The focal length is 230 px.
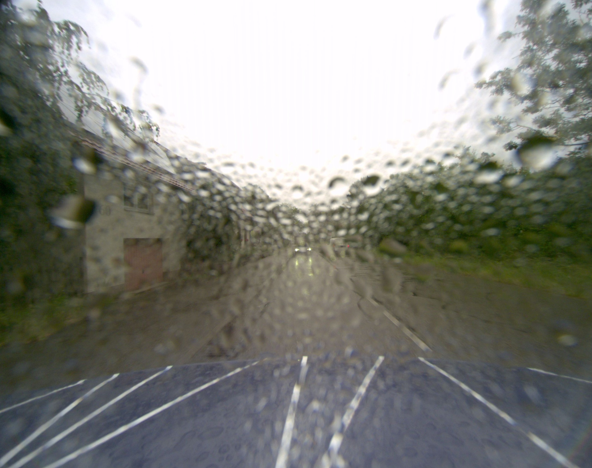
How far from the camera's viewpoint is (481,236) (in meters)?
9.89

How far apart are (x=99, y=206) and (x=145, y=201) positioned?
2.17 meters

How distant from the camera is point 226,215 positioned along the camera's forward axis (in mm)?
10918

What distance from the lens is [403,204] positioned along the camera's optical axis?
1791 cm

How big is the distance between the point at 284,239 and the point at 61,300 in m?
39.5

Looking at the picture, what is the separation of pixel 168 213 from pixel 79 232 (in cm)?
398

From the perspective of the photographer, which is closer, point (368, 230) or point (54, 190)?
point (54, 190)

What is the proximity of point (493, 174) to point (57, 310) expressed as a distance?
623 inches

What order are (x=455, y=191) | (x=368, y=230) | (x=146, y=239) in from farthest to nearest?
1. (x=368, y=230)
2. (x=455, y=191)
3. (x=146, y=239)

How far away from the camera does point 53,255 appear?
6.27 metres

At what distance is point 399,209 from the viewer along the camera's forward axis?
18708 millimetres

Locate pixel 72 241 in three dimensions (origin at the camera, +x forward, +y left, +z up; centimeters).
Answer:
(627, 590, -22)

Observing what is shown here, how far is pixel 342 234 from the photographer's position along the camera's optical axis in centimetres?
3654

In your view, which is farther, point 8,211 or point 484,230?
point 484,230

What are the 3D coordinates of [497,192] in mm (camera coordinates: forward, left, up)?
(10542, -9743, 1996)

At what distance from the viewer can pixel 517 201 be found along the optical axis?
10.4 m

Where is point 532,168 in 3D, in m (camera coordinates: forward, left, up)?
(11.47, -12.42, 3.42)

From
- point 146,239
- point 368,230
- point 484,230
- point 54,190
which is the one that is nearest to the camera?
point 54,190

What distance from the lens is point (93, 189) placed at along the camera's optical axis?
665cm

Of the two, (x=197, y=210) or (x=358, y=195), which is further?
(x=358, y=195)

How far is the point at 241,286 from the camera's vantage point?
28.0ft

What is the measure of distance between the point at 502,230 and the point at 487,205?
164cm

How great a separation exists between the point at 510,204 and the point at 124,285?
15.9 metres
